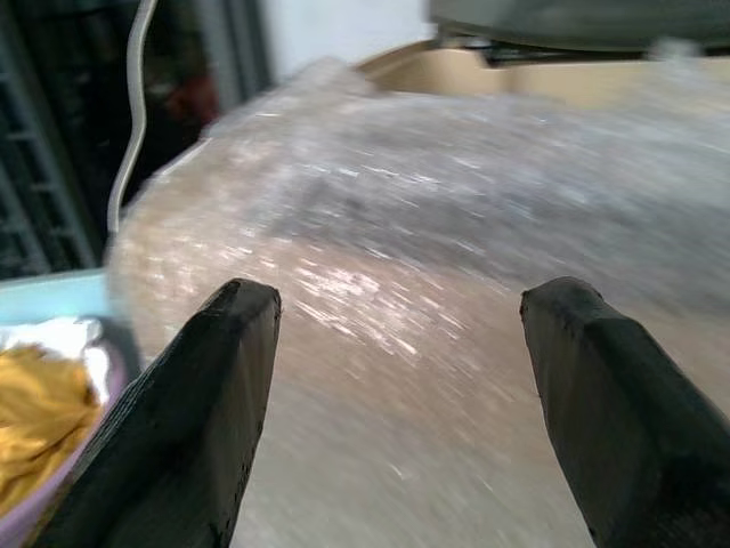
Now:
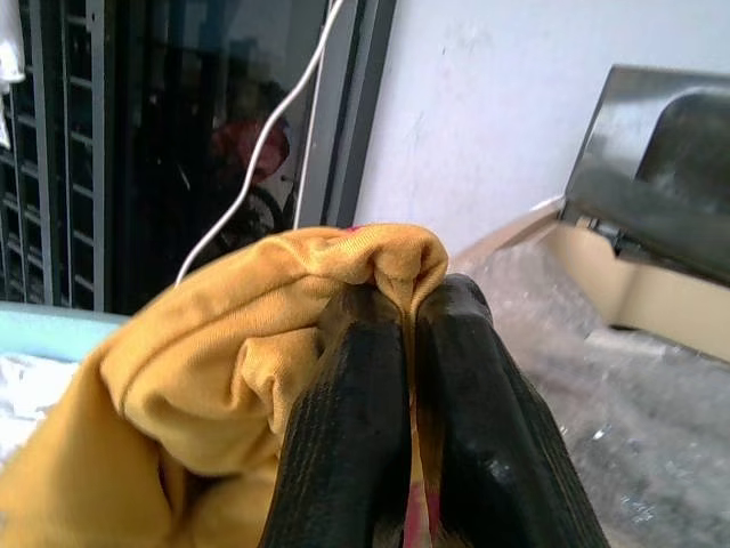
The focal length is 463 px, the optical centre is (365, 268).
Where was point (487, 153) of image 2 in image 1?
[377, 29]
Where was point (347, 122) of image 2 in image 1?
[242, 40]
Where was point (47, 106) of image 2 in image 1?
out of view
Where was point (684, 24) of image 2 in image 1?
out of view
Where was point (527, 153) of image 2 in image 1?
[411, 16]
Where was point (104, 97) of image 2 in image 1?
[30, 89]
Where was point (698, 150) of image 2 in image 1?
out of view
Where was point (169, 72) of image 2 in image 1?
[83, 46]
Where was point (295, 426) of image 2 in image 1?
on the gripper
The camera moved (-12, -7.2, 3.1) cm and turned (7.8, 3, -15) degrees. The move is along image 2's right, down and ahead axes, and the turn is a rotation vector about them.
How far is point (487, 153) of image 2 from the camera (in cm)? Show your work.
In image 1: (377, 29)
Lens distortion: small
Corrected for the turn = (377, 29) rotated by (-7.8, -3, 15) degrees = (403, 111)
Shift in x = 403 − 487 = -84 px
Pixels from centre = 403 − 365 = 38 px
Depth = (focal length × move right − pixels from centre × move ahead) / shift = (463 × (-12) − 38 × 3.1) / (-84) = (-5556 − 117.8) / (-84) = -5673.8 / (-84) = 67.5 cm
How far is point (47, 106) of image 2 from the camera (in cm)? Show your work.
In image 1: out of view, so can't triangulate
Estimated depth ≈ 114.5 cm
